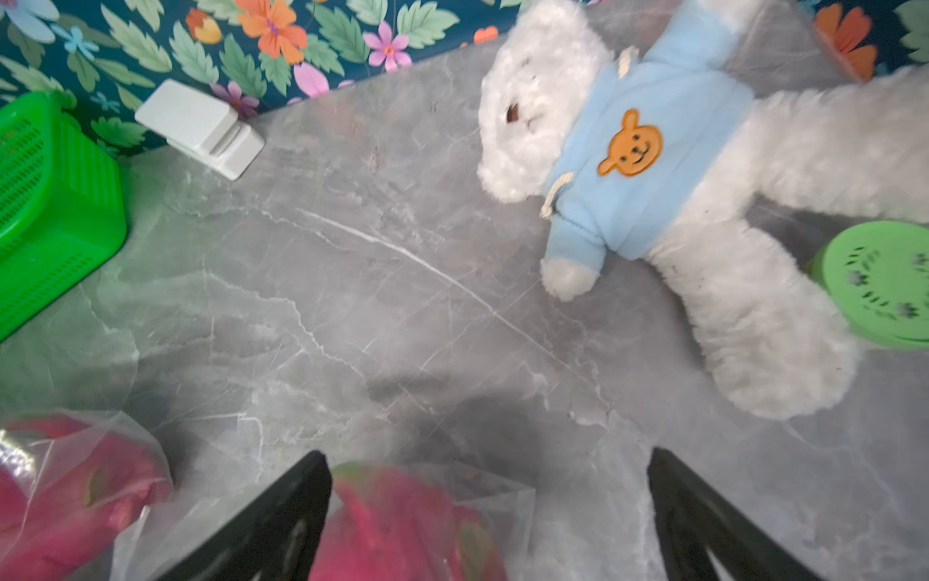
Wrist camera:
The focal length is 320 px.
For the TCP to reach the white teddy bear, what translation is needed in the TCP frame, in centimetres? 10.2 cm right, 6.9 cm up and 15.0 cm forward, gripper frame.
